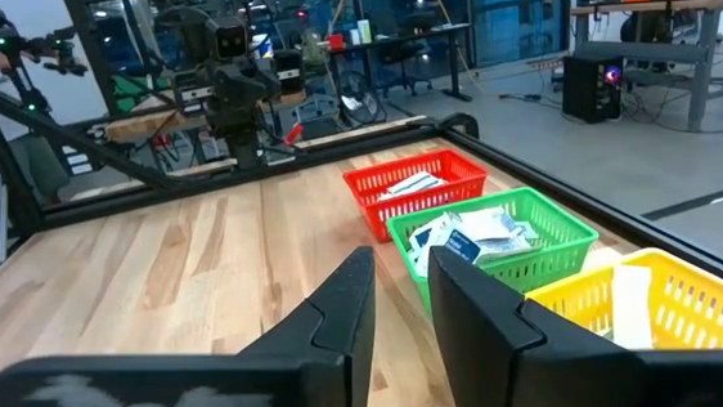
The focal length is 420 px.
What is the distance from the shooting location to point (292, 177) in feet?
2.402

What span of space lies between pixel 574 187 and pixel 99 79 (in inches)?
94.15

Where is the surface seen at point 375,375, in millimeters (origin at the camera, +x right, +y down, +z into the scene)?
(10, 126, 307)

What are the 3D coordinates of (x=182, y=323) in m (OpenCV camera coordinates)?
(-0.172, 0.115, 0.404)

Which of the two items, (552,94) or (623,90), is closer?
(623,90)

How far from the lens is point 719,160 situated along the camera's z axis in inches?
92.87

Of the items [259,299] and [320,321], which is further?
[259,299]

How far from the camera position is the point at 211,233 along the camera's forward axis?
578 millimetres

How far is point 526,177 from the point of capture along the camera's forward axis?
0.547m

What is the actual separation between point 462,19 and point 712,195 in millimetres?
3038

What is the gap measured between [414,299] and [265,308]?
143 millimetres

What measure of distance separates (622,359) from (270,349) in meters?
0.042

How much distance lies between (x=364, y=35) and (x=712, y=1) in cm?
244.2

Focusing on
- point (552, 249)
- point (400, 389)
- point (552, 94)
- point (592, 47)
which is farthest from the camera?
point (552, 94)

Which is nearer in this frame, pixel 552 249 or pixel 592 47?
pixel 552 249

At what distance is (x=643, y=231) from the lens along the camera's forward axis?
1.256 feet

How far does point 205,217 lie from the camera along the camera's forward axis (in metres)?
0.634

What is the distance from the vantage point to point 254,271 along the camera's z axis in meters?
0.470

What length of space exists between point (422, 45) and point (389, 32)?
399 millimetres

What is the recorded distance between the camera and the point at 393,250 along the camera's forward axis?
45.9 cm

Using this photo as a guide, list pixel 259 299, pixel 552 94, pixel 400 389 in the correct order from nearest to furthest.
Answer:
pixel 400 389 < pixel 259 299 < pixel 552 94

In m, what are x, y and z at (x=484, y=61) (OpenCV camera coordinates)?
(1.378, -1.592, 4.627)

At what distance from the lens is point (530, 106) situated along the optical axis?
395.4 centimetres
